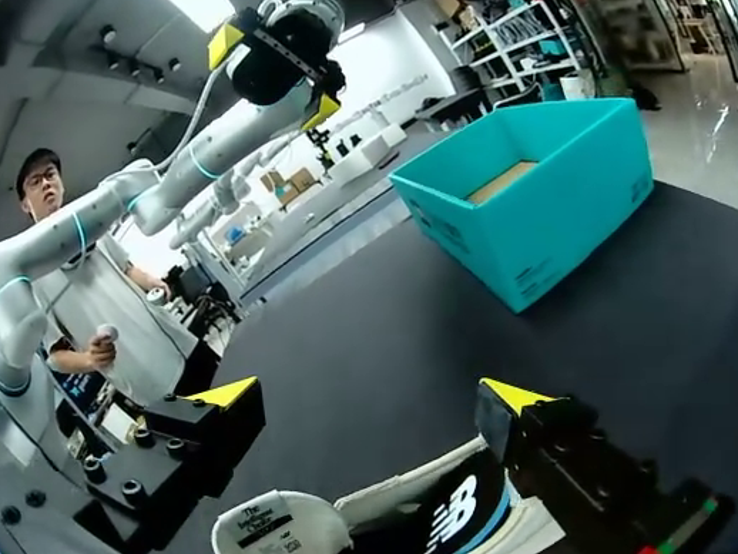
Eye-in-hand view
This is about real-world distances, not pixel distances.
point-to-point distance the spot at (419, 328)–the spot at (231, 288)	194 centimeters
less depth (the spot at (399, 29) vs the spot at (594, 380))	the spot at (594, 380)
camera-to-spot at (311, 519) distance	12 centimeters
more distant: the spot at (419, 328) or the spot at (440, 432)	the spot at (419, 328)
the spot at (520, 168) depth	56 centimeters
